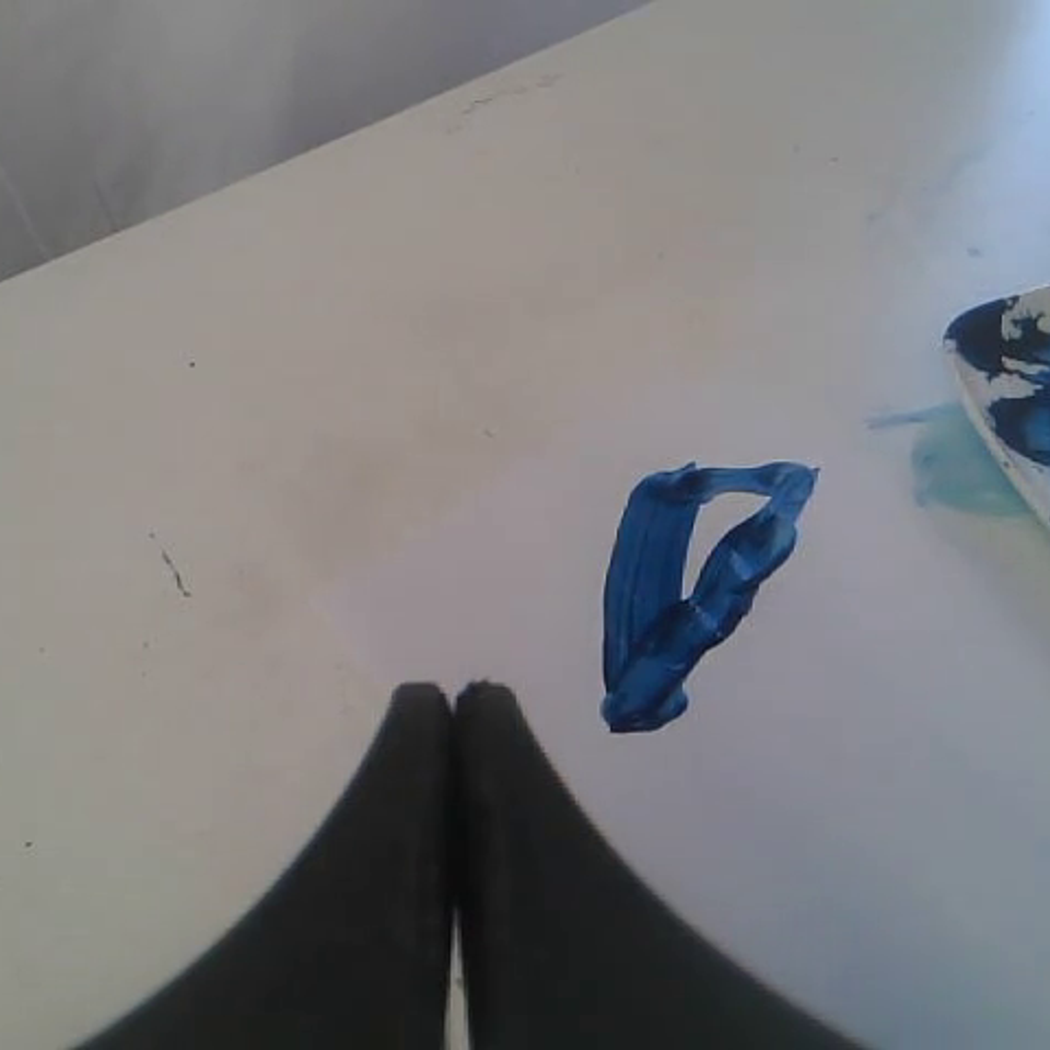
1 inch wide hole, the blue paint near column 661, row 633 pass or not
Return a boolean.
false
